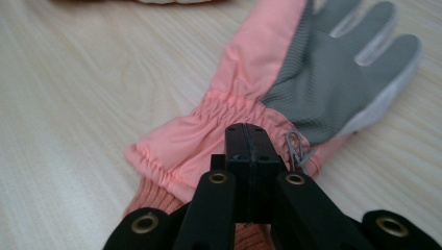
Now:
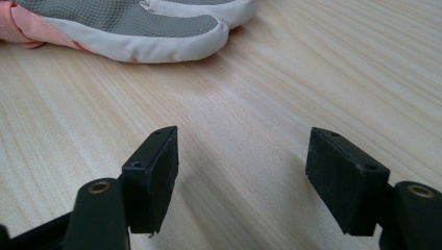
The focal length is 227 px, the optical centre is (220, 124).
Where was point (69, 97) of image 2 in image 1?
out of view
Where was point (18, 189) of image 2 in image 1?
out of view
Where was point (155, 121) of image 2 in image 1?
out of view
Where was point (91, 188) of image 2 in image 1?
on the gripper
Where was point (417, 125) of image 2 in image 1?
out of view
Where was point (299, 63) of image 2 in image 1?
hidden
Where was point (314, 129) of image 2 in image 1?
on the gripper
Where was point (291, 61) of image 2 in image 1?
hidden
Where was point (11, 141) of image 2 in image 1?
out of view
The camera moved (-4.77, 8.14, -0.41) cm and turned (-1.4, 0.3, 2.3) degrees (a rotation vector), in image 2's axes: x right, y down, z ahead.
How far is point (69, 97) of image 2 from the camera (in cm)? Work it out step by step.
Match in image 1: out of view, so can't triangulate
Estimated depth ≈ 13.8 cm
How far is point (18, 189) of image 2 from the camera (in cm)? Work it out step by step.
Match in image 1: out of view, so can't triangulate
Estimated depth ≈ 11.4 cm
